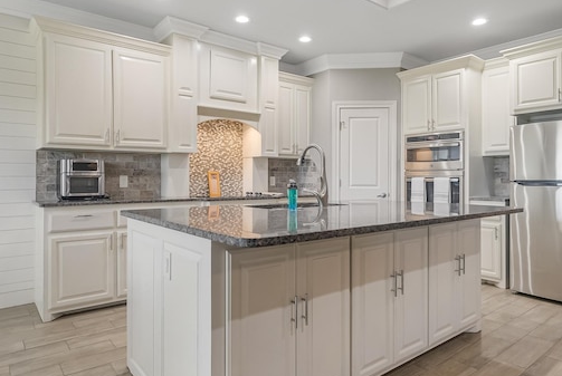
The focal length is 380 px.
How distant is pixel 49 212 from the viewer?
312cm

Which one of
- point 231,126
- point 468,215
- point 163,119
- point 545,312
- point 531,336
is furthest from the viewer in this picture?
point 231,126

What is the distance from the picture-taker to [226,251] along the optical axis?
4.88 feet

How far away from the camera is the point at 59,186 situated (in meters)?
3.53

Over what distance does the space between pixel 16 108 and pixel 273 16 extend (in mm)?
2515

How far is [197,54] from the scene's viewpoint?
404 cm

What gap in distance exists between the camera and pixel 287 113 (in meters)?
4.98

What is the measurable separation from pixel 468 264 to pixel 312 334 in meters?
1.47

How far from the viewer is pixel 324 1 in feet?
11.1

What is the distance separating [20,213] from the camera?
3552 millimetres

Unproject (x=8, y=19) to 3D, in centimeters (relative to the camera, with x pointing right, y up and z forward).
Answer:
(-241, 150, 341)

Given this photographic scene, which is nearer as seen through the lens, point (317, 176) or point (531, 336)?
point (531, 336)

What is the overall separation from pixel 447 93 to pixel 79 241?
13.4 feet

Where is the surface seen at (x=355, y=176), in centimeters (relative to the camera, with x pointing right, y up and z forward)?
(101, 15, 506)

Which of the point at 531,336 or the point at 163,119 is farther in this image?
the point at 163,119

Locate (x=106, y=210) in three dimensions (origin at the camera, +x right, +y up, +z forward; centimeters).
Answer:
(-150, -19, 336)

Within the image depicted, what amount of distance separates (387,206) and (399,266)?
54 cm

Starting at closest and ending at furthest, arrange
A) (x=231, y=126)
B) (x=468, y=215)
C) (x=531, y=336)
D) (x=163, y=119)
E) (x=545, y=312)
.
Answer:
(x=468, y=215) → (x=531, y=336) → (x=545, y=312) → (x=163, y=119) → (x=231, y=126)

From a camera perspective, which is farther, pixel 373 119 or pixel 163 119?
pixel 373 119

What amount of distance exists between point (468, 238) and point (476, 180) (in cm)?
192

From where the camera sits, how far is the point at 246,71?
445 cm

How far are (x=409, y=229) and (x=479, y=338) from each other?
1185 millimetres

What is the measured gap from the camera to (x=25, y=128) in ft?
11.6
